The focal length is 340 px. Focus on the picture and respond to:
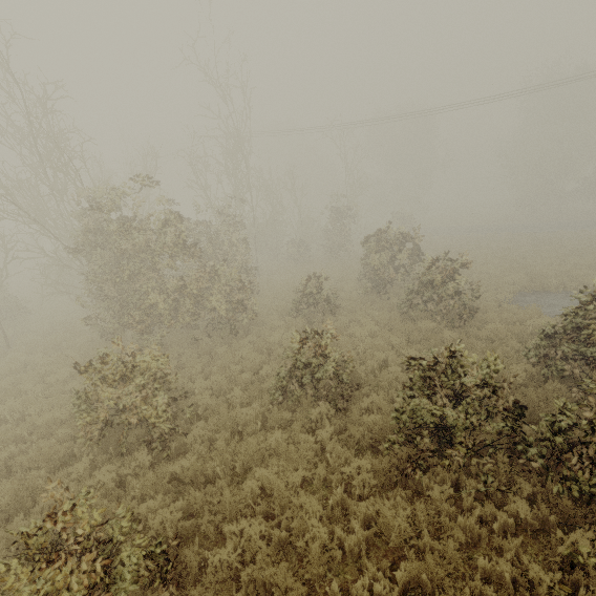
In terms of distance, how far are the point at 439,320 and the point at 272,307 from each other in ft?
24.2

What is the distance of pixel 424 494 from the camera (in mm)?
6090

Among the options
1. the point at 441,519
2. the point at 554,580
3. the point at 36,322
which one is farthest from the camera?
the point at 36,322

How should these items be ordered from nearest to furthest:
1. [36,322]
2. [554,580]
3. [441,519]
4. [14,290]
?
[554,580]
[441,519]
[36,322]
[14,290]

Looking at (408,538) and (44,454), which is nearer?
(408,538)

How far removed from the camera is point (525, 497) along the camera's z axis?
585 centimetres

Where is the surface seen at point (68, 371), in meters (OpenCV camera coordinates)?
(-7.59, 2.45, 11.53)

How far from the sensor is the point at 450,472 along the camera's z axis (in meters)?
6.18

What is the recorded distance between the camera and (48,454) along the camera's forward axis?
7.83 metres

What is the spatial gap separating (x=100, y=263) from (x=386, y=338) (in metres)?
10.6

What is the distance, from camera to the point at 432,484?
19.6 ft

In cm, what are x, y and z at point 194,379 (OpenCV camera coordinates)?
(-330, 261, 1100)

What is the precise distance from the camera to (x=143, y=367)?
311 inches

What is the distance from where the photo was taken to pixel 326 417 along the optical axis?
27.9ft

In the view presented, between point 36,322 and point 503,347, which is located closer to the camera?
point 503,347

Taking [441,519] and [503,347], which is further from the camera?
[503,347]

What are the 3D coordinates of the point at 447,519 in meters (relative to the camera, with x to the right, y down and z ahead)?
(2.36, 3.49, 5.27)

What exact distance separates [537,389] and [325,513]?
607cm

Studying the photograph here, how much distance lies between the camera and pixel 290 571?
4810mm
